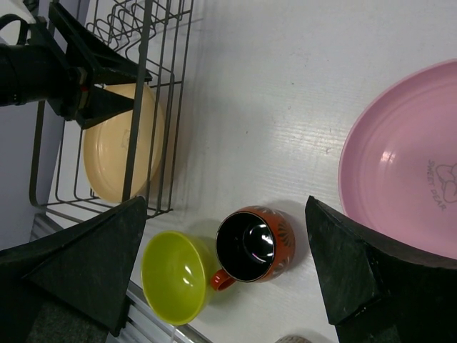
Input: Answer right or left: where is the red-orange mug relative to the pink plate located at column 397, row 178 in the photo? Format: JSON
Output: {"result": "left"}
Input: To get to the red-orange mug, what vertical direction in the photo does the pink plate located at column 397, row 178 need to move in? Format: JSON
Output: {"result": "down"}
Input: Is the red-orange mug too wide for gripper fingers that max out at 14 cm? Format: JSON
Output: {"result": false}
